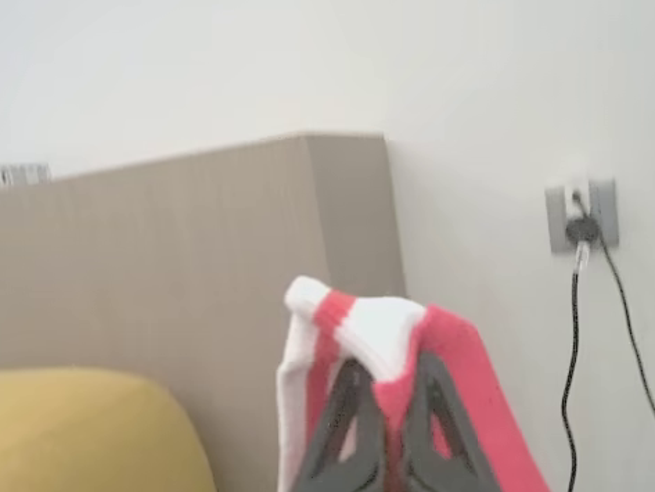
Need depth of the point at <82, 431> from the camera.
Answer:
65.3cm.
Straight-line distance, the point at <7, 469> to the point at <561, 146>?
Answer:
71.5cm.
The point at <496, 225> closer than 50cm to the lens? Reply YES or NO.
Answer:
NO.
How much farther into the scene does the point at <316, 118> lie than the point at <7, 469>?
Answer:
39.1cm.
